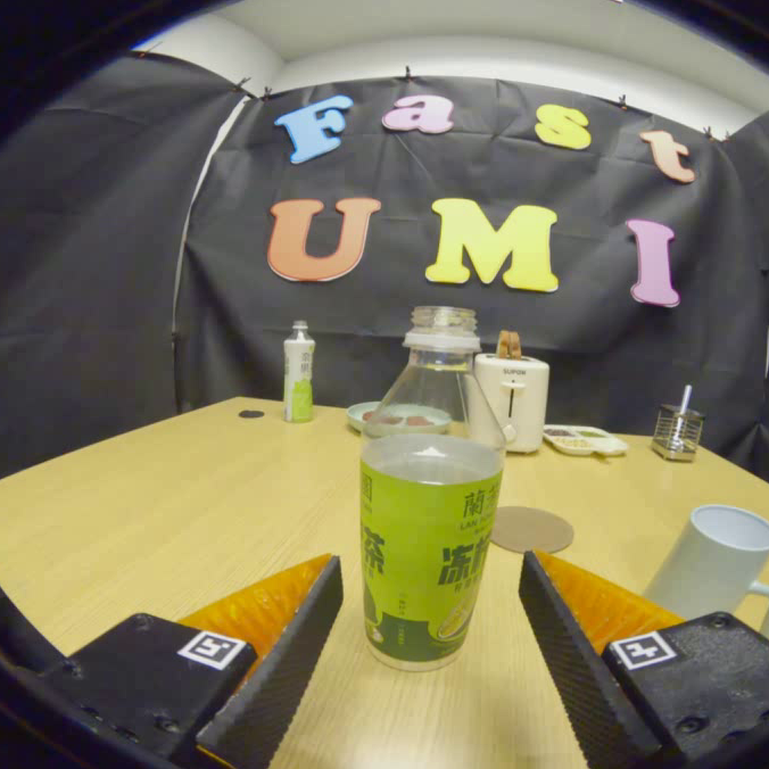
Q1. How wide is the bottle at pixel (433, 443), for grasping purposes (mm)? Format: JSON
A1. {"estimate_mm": 55}

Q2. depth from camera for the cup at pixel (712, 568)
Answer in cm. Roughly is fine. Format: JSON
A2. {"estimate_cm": 14}

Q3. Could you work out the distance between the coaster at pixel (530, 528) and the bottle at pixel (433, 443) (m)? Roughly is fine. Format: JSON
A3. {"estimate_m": 0.26}

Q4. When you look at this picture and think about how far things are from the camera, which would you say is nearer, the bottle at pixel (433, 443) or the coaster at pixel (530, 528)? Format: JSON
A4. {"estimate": "bottle"}

